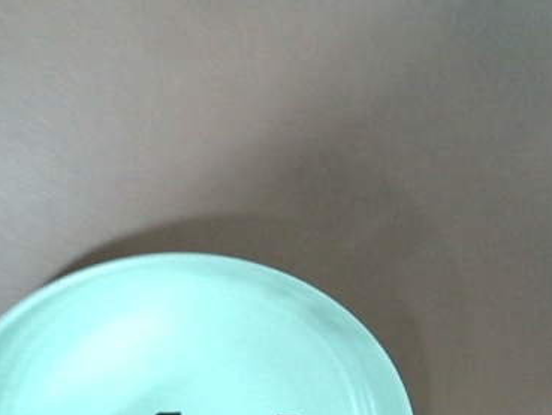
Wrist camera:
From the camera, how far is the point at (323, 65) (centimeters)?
23.2 cm
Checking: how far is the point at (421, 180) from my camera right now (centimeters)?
24.7 cm
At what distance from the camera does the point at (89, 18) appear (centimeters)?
21.9 cm
